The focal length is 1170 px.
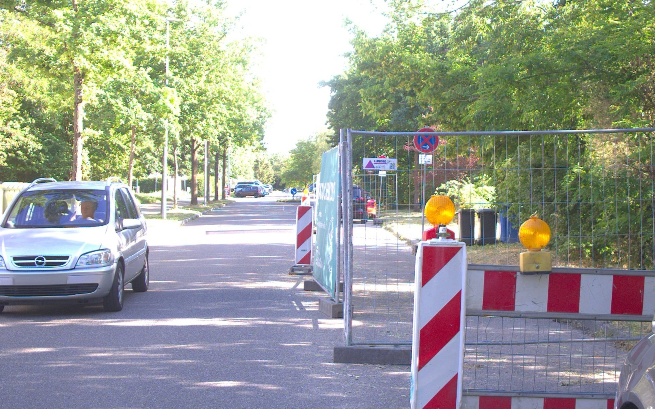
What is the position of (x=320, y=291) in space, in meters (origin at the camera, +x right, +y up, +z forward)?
(-0.06, -1.30, 16.89)

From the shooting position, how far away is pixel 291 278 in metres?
19.1

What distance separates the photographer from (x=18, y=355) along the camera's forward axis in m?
10.7

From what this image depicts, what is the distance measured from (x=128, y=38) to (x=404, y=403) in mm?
22856

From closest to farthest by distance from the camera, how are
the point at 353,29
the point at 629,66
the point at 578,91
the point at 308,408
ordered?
the point at 308,408 < the point at 629,66 < the point at 578,91 < the point at 353,29

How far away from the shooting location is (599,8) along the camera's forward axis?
1766cm

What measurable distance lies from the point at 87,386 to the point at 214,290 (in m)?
8.30

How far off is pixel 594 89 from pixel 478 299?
1076 centimetres

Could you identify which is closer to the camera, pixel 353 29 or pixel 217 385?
pixel 217 385

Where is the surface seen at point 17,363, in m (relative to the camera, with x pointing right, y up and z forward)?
(-2.68, -1.42, 10.21)

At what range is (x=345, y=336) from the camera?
11978 millimetres

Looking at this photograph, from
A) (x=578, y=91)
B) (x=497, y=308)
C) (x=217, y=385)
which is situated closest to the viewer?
(x=497, y=308)

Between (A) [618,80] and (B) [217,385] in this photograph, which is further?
(A) [618,80]

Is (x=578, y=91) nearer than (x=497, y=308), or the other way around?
(x=497, y=308)

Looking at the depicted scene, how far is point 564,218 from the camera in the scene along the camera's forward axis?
20189mm

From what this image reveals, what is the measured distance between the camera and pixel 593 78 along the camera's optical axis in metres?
17.3

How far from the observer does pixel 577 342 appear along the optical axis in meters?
12.0

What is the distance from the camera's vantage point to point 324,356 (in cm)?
1045

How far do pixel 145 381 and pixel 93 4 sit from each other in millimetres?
26329

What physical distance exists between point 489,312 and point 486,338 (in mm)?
5147

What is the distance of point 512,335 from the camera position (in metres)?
12.3

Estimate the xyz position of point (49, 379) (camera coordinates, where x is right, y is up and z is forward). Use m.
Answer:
(-2.21, -1.42, 9.35)

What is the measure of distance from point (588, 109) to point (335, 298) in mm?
5511
